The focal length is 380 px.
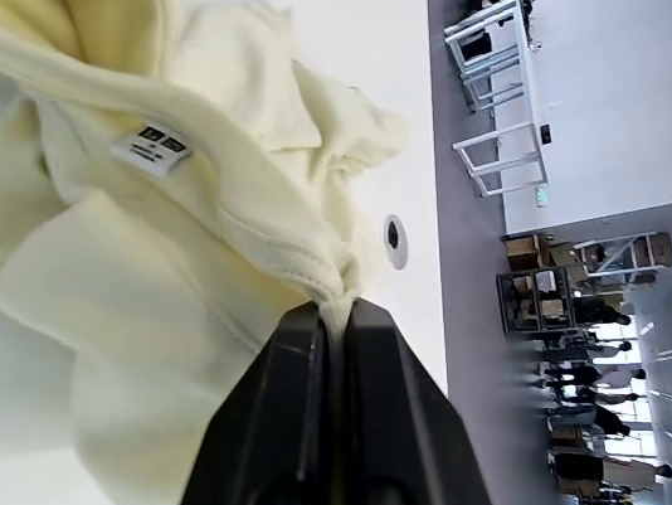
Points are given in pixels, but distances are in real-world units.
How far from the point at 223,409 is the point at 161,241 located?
0.066 m

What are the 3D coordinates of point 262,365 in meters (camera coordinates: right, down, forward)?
(-0.013, 0.020, 0.065)

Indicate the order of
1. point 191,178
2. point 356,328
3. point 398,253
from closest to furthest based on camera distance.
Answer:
point 356,328 → point 191,178 → point 398,253

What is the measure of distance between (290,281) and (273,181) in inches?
1.01

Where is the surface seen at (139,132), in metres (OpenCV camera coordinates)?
(-0.057, -0.034, 0.115)

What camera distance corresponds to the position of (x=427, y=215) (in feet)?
1.687

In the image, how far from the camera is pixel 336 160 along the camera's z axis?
0.266 m

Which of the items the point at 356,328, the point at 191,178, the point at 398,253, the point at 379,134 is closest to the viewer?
the point at 356,328

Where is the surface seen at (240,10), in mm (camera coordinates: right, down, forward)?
(-55, -138, 233)

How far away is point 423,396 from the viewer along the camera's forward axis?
0.202 ft

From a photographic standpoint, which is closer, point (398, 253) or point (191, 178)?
point (191, 178)

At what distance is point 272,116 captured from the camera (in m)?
0.217

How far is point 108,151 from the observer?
0.118 metres

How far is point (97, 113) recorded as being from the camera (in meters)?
0.120

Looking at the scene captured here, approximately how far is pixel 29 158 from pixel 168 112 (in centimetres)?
6.4

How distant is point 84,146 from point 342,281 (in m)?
0.097

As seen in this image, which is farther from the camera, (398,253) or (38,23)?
(398,253)

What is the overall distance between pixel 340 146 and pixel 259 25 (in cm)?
8.3

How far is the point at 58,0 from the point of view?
13.8 centimetres

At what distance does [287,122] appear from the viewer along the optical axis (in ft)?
0.739

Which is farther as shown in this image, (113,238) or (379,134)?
(379,134)

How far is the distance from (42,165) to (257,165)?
91 mm

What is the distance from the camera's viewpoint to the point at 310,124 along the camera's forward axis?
24.2cm
